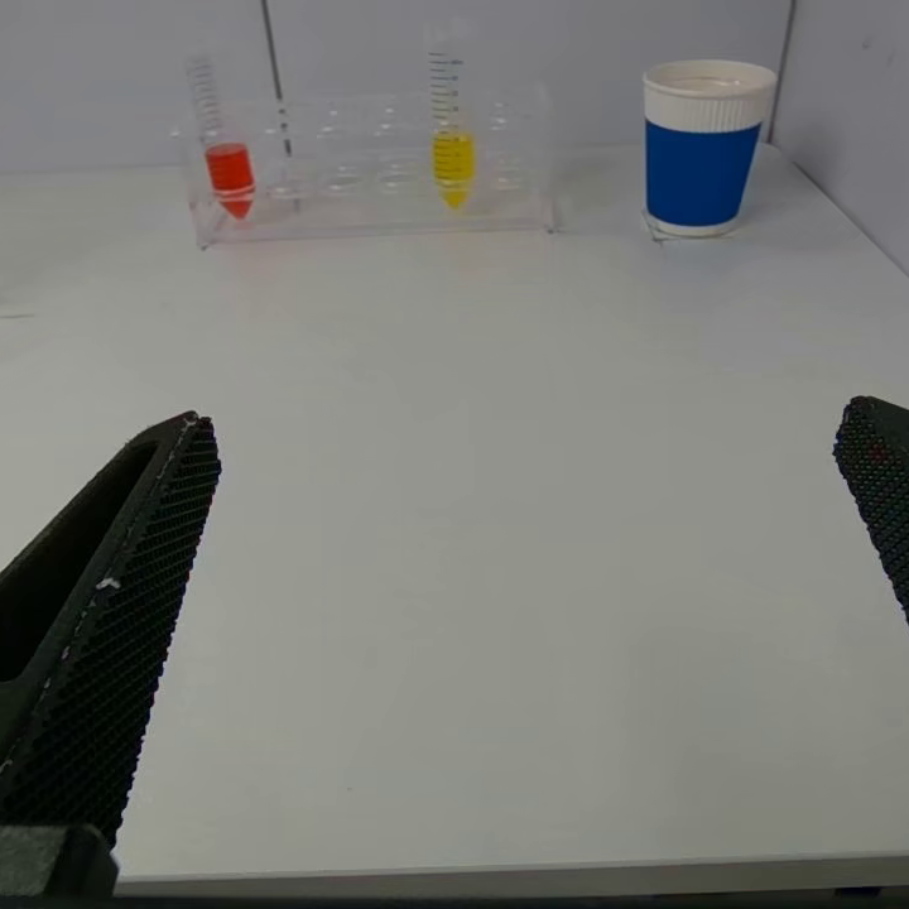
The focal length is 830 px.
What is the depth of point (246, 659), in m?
0.270
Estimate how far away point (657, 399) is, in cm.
38.1
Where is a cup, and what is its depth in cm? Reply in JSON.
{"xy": [707, 96], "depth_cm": 46.1}
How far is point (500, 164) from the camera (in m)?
0.553
